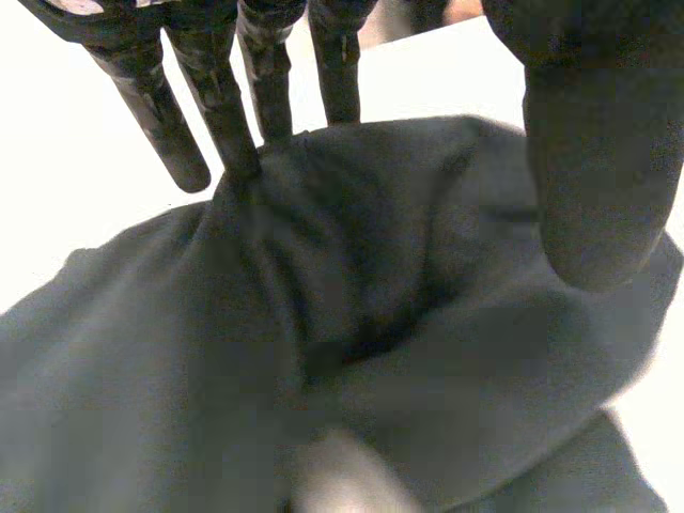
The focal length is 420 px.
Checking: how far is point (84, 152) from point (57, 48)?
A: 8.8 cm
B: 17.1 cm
B
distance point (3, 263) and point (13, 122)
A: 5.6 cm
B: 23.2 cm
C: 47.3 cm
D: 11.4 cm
B
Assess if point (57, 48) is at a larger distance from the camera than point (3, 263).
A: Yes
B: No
A
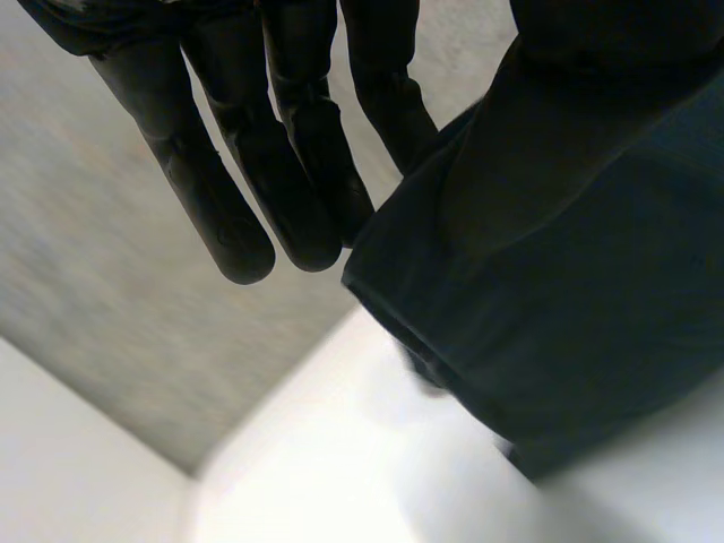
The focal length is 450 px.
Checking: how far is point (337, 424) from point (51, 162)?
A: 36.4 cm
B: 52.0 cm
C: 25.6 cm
B
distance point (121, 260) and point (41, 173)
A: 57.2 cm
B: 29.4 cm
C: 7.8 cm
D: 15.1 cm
D
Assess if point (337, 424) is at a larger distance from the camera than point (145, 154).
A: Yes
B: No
B
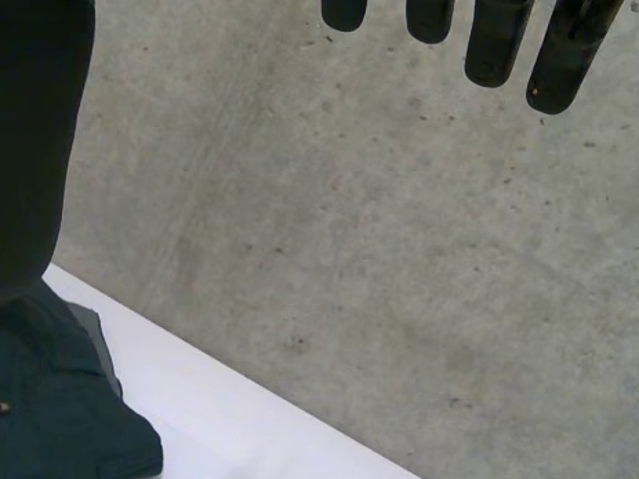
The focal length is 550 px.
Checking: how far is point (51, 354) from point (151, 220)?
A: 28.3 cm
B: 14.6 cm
A
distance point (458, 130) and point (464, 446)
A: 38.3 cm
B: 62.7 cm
A
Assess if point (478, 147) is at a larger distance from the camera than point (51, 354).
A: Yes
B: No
A
